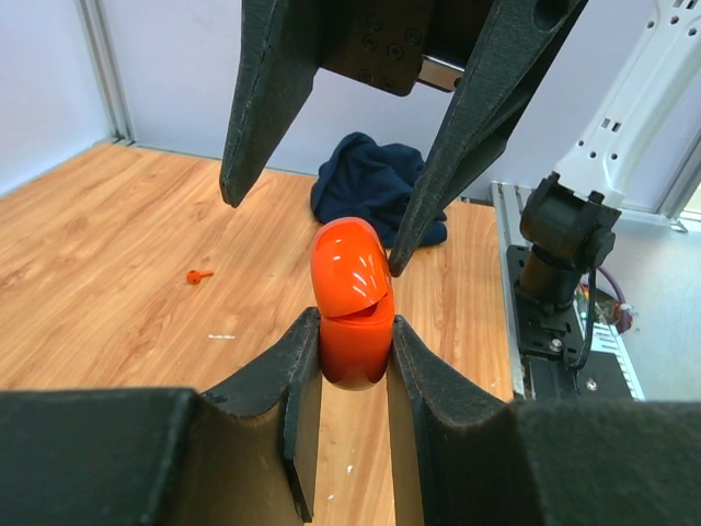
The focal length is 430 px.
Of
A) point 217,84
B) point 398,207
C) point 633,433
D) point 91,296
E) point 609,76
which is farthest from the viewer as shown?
point 217,84

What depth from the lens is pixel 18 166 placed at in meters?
0.656

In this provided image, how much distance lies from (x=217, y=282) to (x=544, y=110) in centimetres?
57.4

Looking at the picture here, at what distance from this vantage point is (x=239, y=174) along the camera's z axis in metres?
0.132

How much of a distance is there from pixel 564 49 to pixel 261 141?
0.666m

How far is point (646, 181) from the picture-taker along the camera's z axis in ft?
2.327

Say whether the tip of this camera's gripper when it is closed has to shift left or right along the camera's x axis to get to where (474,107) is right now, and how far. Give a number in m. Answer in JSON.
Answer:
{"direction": "right", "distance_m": 0.032}

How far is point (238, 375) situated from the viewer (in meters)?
0.089

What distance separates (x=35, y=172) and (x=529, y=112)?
0.807 metres

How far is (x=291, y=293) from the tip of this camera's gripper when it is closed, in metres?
0.355

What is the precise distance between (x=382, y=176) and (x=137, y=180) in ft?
1.292

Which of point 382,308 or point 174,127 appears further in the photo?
point 174,127

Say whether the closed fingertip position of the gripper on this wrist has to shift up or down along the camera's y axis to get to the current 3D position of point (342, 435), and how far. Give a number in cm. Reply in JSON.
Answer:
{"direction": "down", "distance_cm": 12.4}

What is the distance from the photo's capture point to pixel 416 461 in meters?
0.066

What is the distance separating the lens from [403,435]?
8.7cm

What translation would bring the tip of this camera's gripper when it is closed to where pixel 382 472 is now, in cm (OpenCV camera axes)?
(2.1, 14.5, 18.9)

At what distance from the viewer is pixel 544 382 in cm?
42.3

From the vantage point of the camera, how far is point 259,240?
57.4 cm

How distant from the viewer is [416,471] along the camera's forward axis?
6.6cm

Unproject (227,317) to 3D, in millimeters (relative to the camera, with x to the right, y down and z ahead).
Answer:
(-139, 54, 457)

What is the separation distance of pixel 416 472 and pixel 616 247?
68.6 cm

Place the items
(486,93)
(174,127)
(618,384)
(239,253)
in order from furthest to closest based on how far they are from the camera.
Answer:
(174,127) → (239,253) → (618,384) → (486,93)

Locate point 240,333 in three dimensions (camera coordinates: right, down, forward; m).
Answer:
(-0.121, 0.069, 0.441)

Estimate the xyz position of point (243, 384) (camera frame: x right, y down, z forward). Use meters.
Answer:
(-0.022, 0.023, 0.083)

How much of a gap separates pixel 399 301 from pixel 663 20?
357 millimetres

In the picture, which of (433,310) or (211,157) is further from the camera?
(211,157)

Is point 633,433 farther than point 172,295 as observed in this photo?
No
